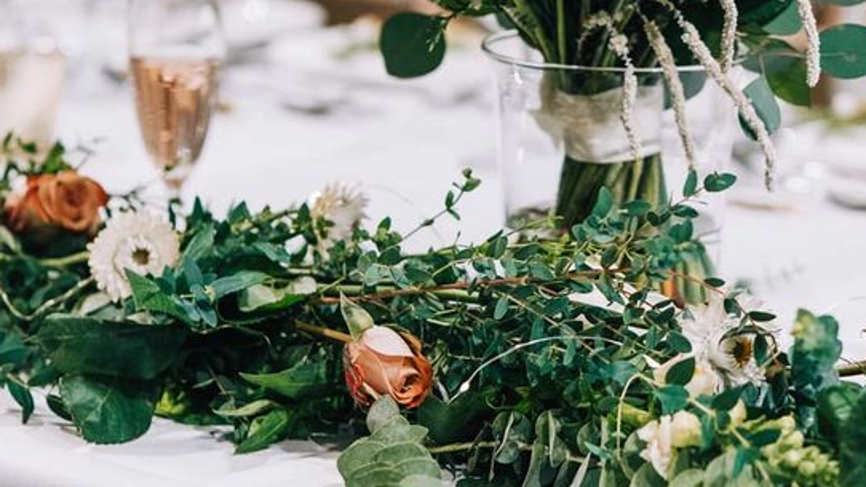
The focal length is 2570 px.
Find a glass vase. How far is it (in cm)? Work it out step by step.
Pixel: (596, 138)
Endpoints: (500, 118), (730, 160)
Span in pixels = sqrt((730 - 500)^2 + (160 - 118)^2) = 234 px
Physical span ≈ 11.9 cm
Distance = focal length * physical span / span in pixels = 2570 * 11.9 / 234 = 130.7 cm
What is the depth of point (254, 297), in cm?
117.5
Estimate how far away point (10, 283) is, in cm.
129.5
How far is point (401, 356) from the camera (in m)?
1.128
